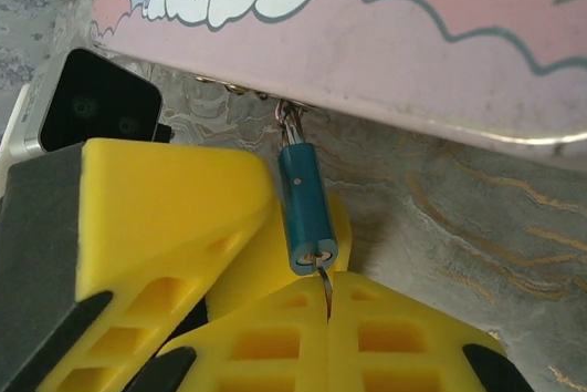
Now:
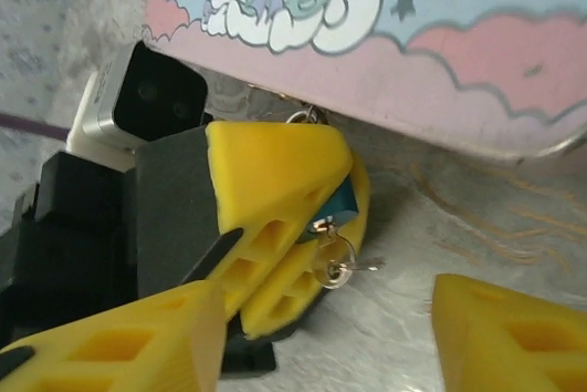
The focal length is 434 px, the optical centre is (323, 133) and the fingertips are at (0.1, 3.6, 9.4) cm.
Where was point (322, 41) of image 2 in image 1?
[265, 5]
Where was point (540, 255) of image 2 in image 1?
[566, 288]
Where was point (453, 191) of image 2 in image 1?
[457, 206]
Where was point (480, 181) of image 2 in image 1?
[489, 193]
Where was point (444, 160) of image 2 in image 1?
[446, 166]
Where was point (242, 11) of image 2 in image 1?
out of view
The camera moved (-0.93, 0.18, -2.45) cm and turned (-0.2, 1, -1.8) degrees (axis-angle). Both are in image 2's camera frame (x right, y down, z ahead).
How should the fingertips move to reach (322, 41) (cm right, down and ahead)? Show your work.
In image 1: (265, 5)
Lens distortion: small
Corrected for the turn = (265, 5) rotated by (0.2, -1, 1.8) degrees = (261, 1)
Disparity in x = 261 - 322 = -61 px
Pixels from centre = 261 - 323 = -62 px
Depth = (focal length * move right - pixels from centre * move ahead) / disparity = (434 * (-0.93) - (-62) * (-2.45)) / (-61) = (-403.62 - 151.9) / (-61) = -555.52 / (-61) = 9.1 cm
Right of the camera = (x - centre x) * depth / focal length = (322 - 323) * 9.1 / 434 = 0.0 cm
Down from the camera = (y - centre y) * depth / focal length = (41 - 133) * 9.1 / 434 = -1.9 cm
Offset = (right, down, depth) - fingertips = (0.0, -1.9, 9.1) - (0.1, 3.6, 9.4) = (-0.1, -5.5, -0.3) cm
Between the fingers? no
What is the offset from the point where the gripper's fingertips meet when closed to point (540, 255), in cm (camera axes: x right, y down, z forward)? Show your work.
In image 1: (566, 288)
Lens distortion: small
Corrected for the turn = (566, 288) rotated by (0.2, -1, 1.8) degrees = (551, 292)
Disparity in y = 292 - 255 = 37 px
Pixels from centre = 292 - 133 = 159 px
Depth = (focal length * move down - pixels from centre * move ahead) / disparity = (434 * 0.18 - 159 * (-2.45)) / 37 = (78.12 - (-389.55)) / 37 = 467.67 / 37 = 12.6 cm
Right of the camera = (x - centre x) * depth / focal length = (540 - 323) * 12.6 / 434 = 6.3 cm
Down from the camera = (y - centre y) * depth / focal length = (255 - 133) * 12.6 / 434 = 3.5 cm
Offset = (right, down, depth) - fingertips = (6.3, 3.5, 12.6) - (0.1, 3.6, 9.4) = (6.2, -0.1, 3.2) cm
Between the fingers? no
